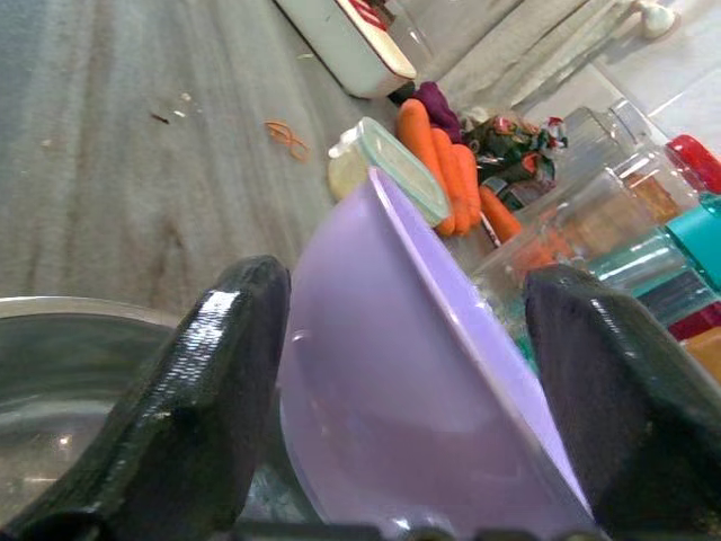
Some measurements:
Prompt: Say how much deeper the point at (x=612, y=151) sits than the point at (x=18, y=364). Give it in inches. Return JSON.
Response: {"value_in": 20.4}

Prompt: How much distance separates the camera from the point at (x=446, y=329), in inches? Return JSON.
Response: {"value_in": 3.8}

Prompt: Could you estimate how far the point at (x=566, y=390) is from the camera, in inches? Return JSON.
Response: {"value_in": 3.3}

